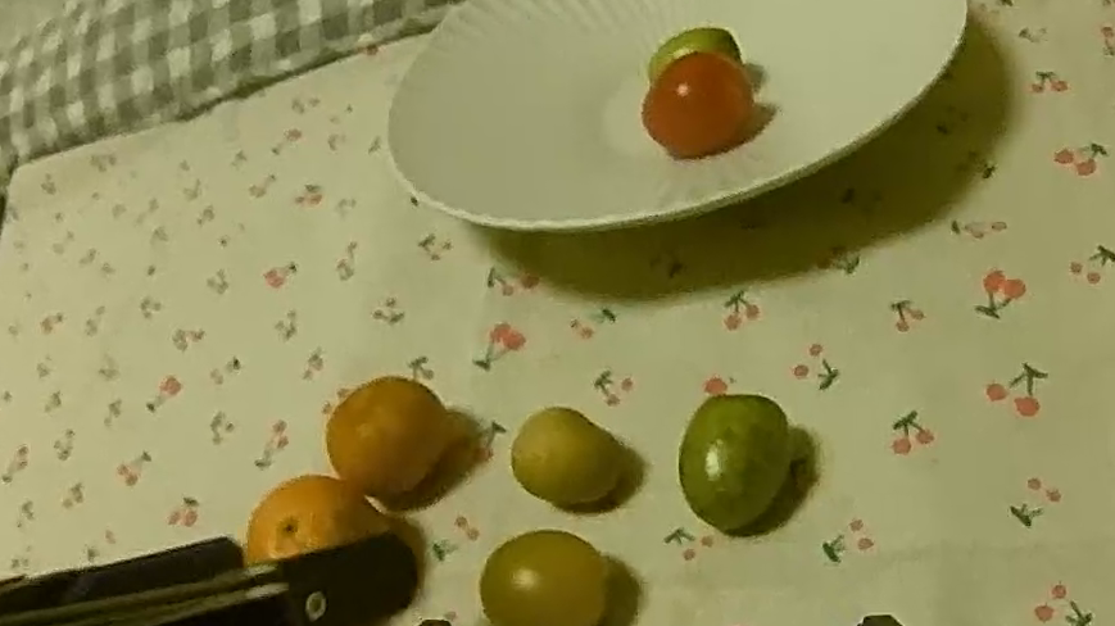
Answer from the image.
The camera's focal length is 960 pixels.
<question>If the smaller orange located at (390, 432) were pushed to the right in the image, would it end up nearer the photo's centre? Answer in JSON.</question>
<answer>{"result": "yes"}</answer>
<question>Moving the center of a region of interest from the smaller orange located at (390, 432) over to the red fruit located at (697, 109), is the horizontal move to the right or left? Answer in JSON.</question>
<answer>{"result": "right"}</answer>
